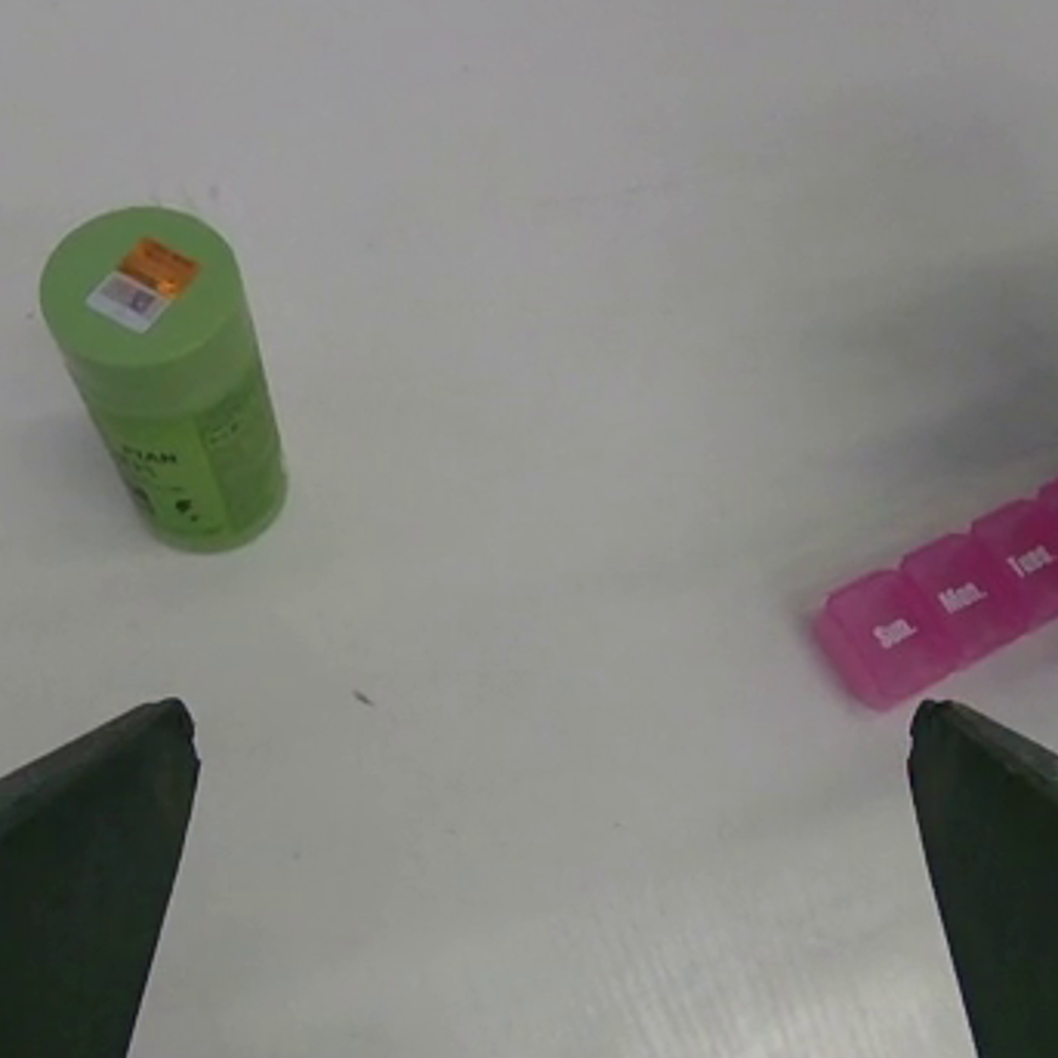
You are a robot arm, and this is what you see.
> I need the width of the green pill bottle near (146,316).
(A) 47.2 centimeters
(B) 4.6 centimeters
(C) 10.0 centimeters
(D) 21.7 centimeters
B
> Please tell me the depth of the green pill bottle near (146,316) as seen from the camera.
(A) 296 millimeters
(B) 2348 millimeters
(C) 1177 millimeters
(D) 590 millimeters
A
